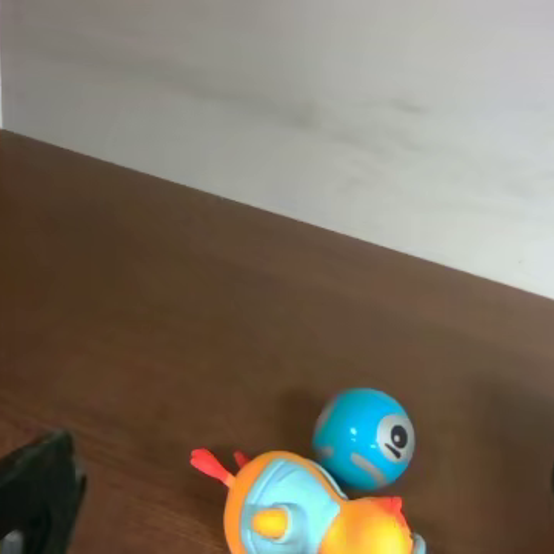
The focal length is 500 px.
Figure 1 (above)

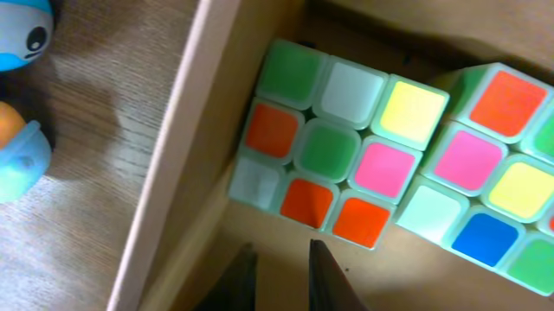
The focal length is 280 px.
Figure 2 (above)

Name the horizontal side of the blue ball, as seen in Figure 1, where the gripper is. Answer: left
